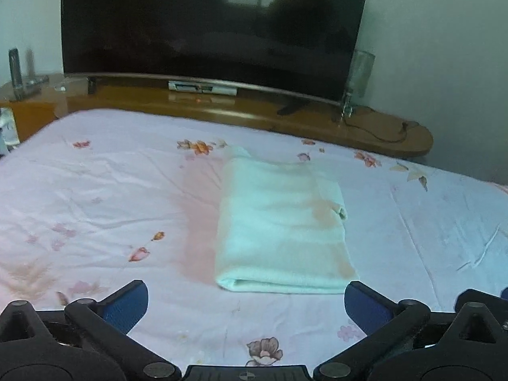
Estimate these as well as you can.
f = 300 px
The width across the pale mint garment located at (282, 231) works out to 175 mm.
Along the camera's viewing axis, the wooden console located at (247, 110) is 1037 mm out.
From where the picture was taken, the pink floral bedsheet located at (87, 215) is about 402 mm away.
From where the picture was taken, the large dark TV located at (215, 14) is about 900 mm away.
A string stretched from the large dark TV located at (215, 14) to the pink floral bedsheet located at (87, 215) would measure 869 mm.
